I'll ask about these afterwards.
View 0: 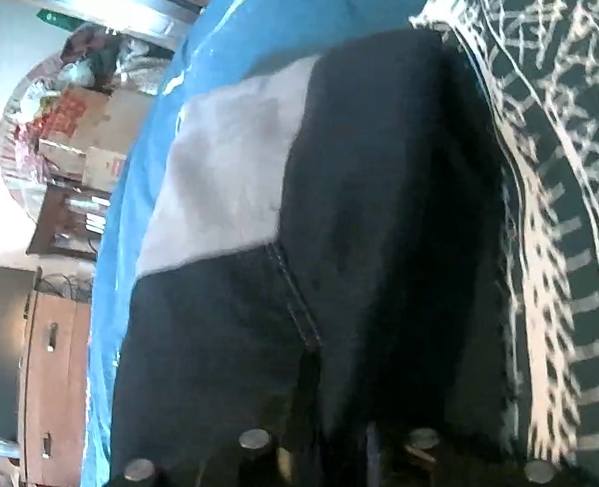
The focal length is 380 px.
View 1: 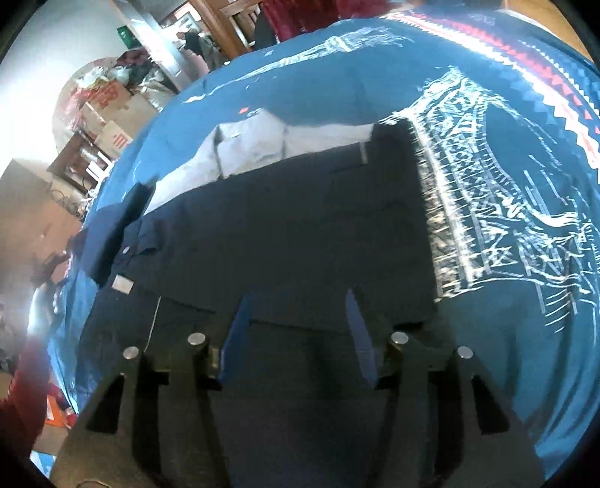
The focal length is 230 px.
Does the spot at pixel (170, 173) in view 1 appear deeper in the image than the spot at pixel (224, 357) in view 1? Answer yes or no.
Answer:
yes
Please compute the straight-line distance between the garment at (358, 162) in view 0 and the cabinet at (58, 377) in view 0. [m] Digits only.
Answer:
1.65
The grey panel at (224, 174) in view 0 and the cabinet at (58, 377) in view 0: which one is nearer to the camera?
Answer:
grey panel
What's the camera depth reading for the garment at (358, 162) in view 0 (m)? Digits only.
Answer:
0.12
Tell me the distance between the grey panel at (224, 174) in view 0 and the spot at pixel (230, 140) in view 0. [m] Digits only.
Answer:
0.02
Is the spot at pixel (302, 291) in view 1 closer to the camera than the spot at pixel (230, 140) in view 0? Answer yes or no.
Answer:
no
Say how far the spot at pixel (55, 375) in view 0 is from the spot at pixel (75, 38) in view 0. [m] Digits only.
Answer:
2.08
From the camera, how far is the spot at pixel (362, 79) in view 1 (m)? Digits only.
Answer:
0.40
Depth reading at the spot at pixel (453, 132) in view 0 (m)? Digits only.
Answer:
0.12
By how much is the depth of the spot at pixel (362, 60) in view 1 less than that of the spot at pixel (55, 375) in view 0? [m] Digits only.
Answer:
0.82
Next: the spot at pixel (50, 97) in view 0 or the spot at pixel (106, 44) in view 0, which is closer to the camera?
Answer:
spot at pixel (50, 97) in view 0
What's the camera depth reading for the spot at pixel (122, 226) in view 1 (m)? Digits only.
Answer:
0.40
